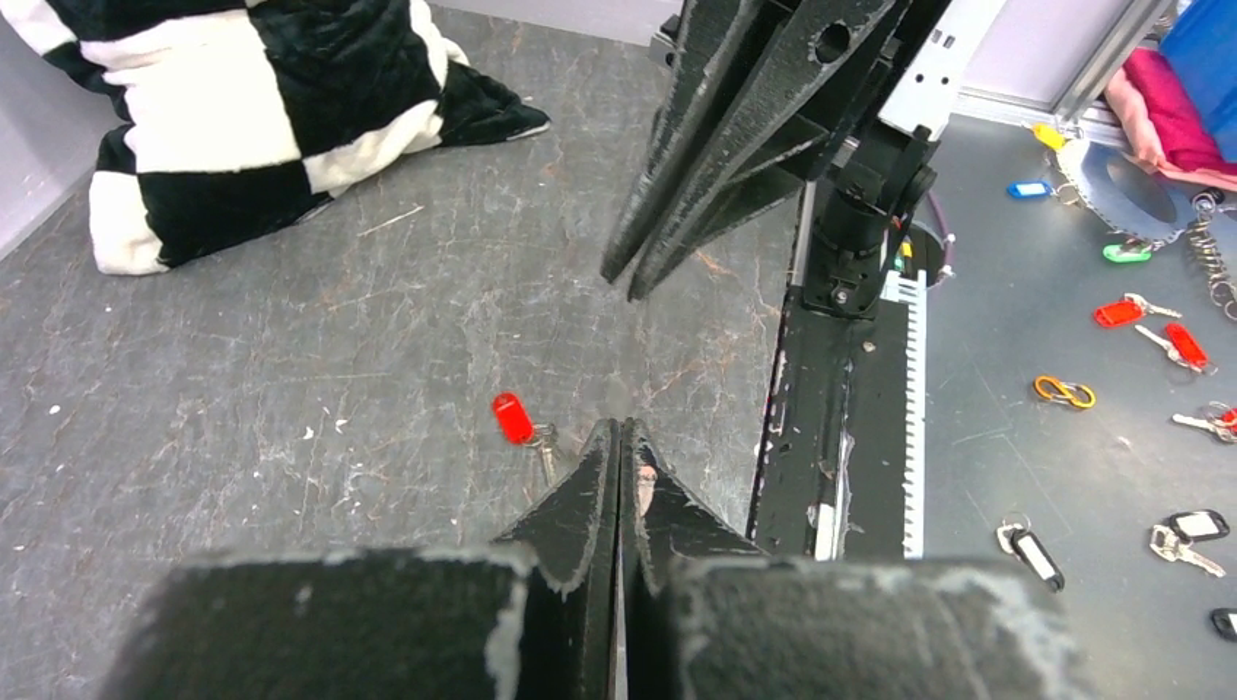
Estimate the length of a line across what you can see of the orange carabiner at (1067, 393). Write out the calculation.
Real size ≈ 5.6 cm
Edges: (1033, 384), (1096, 401)
Apparent size = √((1096 - 1033)² + (401 - 384)²) = 65 px
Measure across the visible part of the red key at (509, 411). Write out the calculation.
Real size ≈ 4.8 cm
Edges: (500, 393), (526, 444)
Apparent size = √((526 - 500)² + (444 - 393)²) = 57 px
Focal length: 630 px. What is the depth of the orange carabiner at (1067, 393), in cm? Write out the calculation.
Depth = focal length × real size / apparent size = 630 × 5.6 / 65 = 54.3 cm
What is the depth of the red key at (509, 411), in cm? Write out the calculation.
Depth = focal length × real size / apparent size = 630 × 4.8 / 57 = 53.1 cm
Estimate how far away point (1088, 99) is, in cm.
74.2
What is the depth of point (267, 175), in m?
0.541
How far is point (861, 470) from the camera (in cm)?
50.2
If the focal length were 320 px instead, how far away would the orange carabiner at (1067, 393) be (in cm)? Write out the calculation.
Depth = focal length × real size / apparent size = 320 × 5.6 / 65 = 27.6 cm
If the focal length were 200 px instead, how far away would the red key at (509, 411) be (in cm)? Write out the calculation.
Depth = focal length × real size / apparent size = 200 × 4.8 / 57 = 16.8 cm
